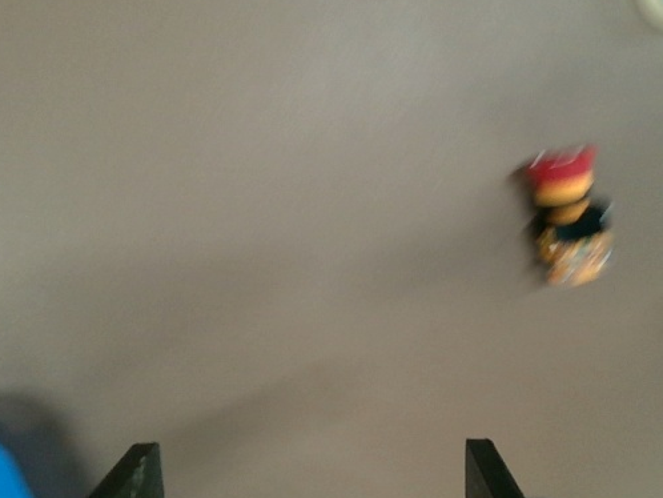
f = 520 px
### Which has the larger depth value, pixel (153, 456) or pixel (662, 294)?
Pixel (662, 294)

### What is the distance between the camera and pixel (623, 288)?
~346 mm

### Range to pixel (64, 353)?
~291 mm

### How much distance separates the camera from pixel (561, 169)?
~297 mm

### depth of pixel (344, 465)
~328 mm

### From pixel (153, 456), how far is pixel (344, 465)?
~210 mm

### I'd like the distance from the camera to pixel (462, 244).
~323 mm

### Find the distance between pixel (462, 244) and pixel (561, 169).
~72 mm

